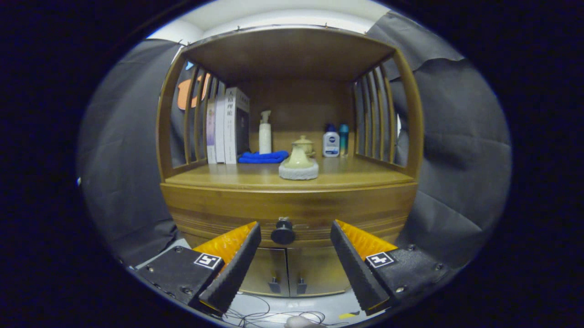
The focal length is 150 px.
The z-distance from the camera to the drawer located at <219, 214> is 23 cm.
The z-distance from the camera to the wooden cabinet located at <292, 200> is 22 cm.
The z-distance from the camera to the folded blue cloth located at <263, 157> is 41 cm.
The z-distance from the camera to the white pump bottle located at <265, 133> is 50 cm.
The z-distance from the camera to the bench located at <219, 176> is 27 cm.
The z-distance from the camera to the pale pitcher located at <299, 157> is 26 cm.
